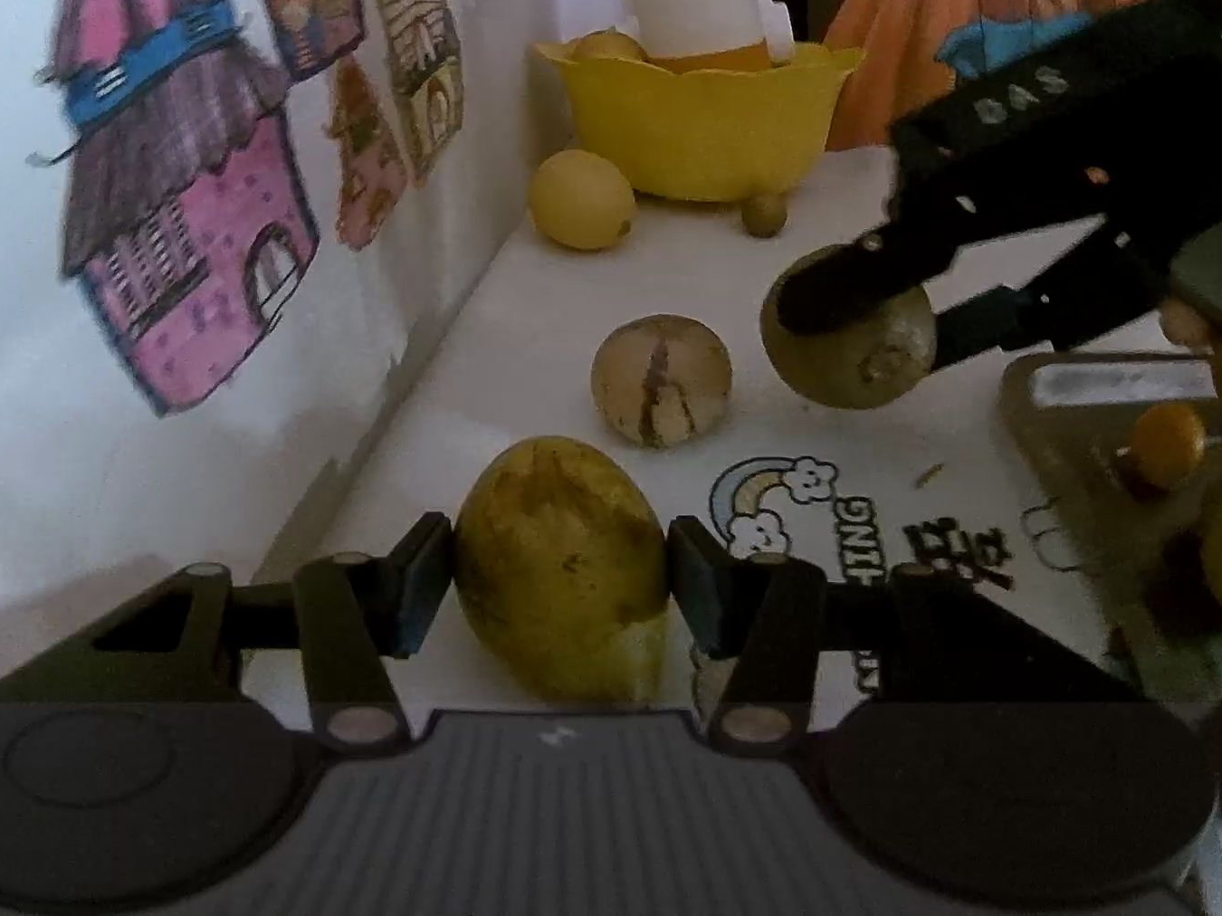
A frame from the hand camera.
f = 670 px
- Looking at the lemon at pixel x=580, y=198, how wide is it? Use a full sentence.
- The lemon at pixel x=580, y=198 has a width of 59 mm.
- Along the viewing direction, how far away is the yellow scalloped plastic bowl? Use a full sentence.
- Relative to the camera, the yellow scalloped plastic bowl sits at a depth of 362 mm.
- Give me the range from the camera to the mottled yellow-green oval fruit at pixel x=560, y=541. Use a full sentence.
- From the viewpoint of this photo, the mottled yellow-green oval fruit at pixel x=560, y=541 is 131 mm away.
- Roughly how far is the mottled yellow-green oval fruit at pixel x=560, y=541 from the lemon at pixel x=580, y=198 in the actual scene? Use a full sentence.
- The Euclidean distance from the mottled yellow-green oval fruit at pixel x=560, y=541 to the lemon at pixel x=580, y=198 measures 251 mm.
